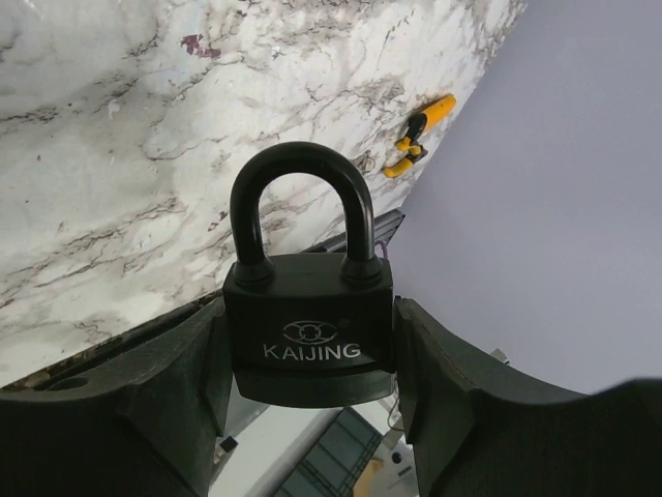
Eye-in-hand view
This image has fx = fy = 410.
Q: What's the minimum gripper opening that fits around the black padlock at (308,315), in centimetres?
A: Roughly 5.2 centimetres.
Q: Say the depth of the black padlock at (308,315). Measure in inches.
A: Roughly 4.8 inches.
